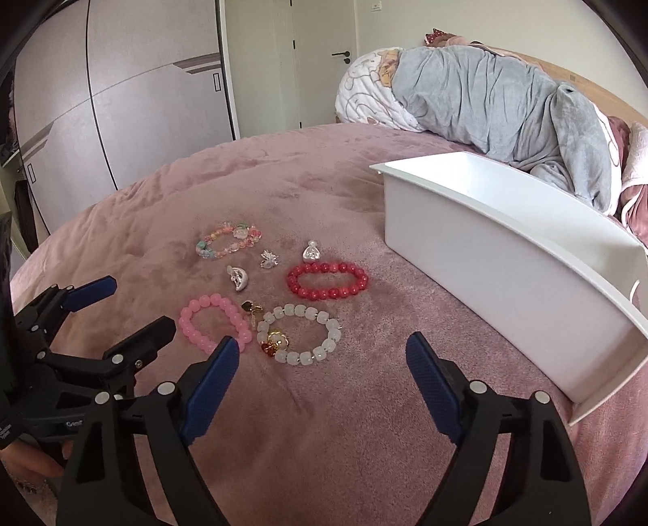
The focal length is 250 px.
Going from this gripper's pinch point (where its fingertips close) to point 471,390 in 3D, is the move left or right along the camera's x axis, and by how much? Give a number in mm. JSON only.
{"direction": "right", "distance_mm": 48}

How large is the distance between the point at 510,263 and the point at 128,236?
48.9 cm

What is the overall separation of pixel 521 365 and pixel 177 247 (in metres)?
0.401

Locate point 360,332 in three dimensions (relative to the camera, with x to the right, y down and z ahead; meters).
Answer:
(0.029, 0.051, 0.193)

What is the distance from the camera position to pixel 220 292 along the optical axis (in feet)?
0.777

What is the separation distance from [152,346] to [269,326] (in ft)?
0.350

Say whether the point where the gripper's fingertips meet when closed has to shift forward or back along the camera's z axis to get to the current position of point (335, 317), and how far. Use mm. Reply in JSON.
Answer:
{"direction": "forward", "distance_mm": 79}

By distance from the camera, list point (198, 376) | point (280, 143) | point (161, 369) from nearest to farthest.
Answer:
point (198, 376) → point (161, 369) → point (280, 143)

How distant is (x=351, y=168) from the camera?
47.9 cm

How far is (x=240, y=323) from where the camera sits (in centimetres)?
20.6

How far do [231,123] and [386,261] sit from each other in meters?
1.731

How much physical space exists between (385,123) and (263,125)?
1.803m

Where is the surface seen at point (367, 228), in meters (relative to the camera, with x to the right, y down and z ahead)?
(0.056, -0.053, 0.316)

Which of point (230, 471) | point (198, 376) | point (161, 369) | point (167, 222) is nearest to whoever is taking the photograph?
point (198, 376)

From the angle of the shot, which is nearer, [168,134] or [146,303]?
[146,303]

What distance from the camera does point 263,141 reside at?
58.6 cm

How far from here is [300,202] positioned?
0.368m

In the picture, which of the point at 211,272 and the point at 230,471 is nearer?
the point at 230,471

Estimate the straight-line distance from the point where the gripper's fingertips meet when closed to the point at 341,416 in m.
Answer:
0.060

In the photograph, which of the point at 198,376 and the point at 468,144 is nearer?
the point at 198,376

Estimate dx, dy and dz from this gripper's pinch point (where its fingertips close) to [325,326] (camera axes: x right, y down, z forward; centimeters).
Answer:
(0.0, 1.0, 7.0)

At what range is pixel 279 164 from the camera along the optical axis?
1.623 ft

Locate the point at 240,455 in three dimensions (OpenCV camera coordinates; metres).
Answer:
(-0.052, 0.117, 0.117)

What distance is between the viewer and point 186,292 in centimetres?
23.5

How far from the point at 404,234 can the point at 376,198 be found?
0.164m

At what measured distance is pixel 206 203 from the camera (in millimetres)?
373

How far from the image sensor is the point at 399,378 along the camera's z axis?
15.6cm
